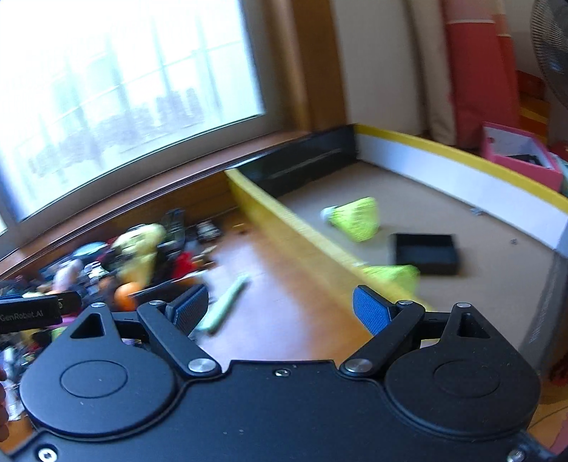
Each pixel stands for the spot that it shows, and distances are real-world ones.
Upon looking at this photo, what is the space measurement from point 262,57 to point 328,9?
18.2cm

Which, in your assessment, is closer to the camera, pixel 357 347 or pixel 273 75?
pixel 357 347

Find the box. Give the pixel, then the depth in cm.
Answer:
[462, 166], 38.6 cm

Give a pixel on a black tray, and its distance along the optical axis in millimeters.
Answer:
[426,253], 329 millimeters

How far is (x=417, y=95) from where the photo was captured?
654mm

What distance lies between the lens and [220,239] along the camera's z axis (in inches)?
17.78

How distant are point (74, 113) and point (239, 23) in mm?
403

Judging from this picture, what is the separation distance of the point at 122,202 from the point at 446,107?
0.820 metres

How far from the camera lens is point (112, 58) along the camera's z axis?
1.214 ft

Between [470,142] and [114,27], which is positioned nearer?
[114,27]

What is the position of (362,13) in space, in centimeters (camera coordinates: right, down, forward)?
(19.3, -52.2, 46.2)

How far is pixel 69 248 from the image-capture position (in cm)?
37.7

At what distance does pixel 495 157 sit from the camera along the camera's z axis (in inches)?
14.16

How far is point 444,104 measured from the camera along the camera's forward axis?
22.86 inches

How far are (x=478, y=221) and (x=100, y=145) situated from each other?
0.736 meters

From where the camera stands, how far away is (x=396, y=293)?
0.185 meters

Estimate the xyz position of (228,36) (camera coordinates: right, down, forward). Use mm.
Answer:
(-121, -421, 457)

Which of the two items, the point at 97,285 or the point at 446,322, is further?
the point at 97,285

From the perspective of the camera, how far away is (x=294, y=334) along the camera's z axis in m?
0.283
